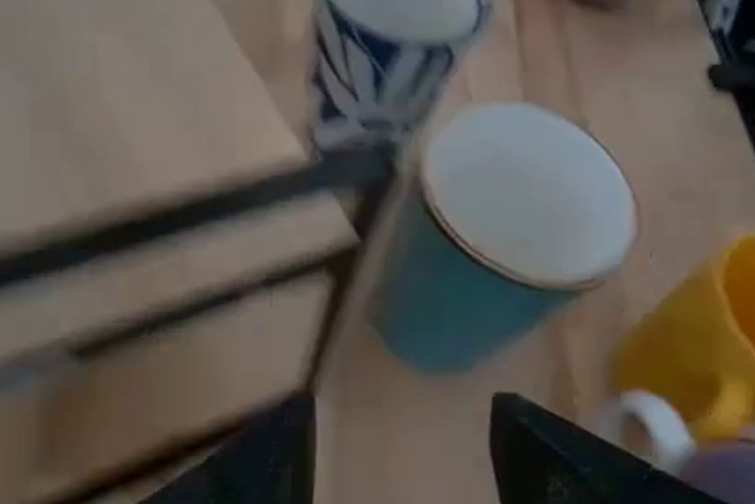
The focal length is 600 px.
Query: Suppose the frame gets spun around a half turn. Would the mug at (515, 229) then be to the left or right of the handle at (639, 405)?
Result: right
Query: Treated as a south-up map, would the mug at (515, 229) lie to the north of the handle at (639, 405)?
Result: no
Query: Which of the mug at (515, 229) or the handle at (639, 405) would a right-to-left scan of the image pass over second?
Result: the mug
